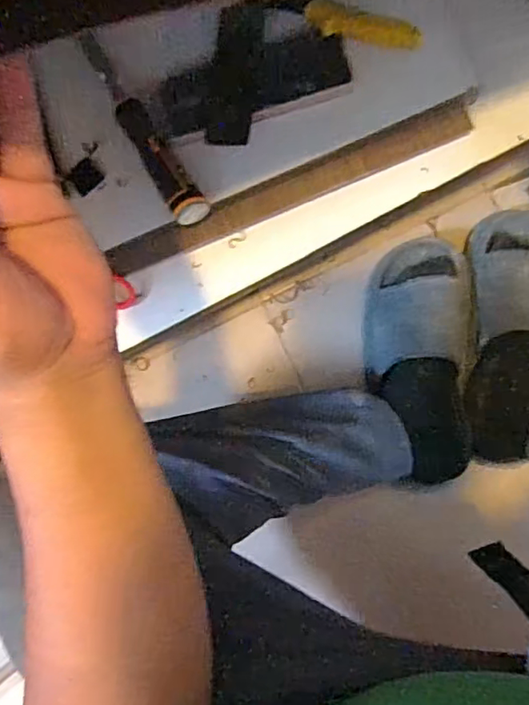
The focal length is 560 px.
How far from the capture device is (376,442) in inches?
21.87

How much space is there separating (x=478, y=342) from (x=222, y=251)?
0.30m

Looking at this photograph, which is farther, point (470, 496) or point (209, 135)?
point (470, 496)

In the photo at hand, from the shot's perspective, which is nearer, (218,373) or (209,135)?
(209,135)

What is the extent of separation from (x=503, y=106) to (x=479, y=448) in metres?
0.35

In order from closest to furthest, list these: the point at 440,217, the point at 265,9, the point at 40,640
the point at 40,640, the point at 265,9, the point at 440,217

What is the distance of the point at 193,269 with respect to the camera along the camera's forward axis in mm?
584

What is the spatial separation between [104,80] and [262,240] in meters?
0.22

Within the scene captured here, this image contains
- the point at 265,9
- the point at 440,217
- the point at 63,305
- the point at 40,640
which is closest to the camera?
the point at 63,305

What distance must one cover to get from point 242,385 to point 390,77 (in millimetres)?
383

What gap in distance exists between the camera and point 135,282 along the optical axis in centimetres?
57.6

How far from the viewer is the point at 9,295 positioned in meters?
0.21

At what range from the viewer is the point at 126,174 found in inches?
21.74

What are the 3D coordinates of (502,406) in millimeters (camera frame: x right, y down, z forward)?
(262, 59, 625)

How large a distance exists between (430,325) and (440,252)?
8.7 cm

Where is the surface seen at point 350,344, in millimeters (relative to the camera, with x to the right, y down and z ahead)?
(108, -10, 709)

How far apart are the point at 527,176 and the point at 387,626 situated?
55.6 centimetres

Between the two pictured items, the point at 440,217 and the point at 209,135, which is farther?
the point at 440,217

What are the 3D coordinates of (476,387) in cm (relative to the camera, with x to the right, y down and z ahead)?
(23.3, 3.9, 62.3)

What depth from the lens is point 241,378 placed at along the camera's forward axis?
72.5 centimetres

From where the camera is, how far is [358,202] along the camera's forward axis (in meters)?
0.57

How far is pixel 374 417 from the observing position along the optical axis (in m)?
0.56

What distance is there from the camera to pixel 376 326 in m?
0.65
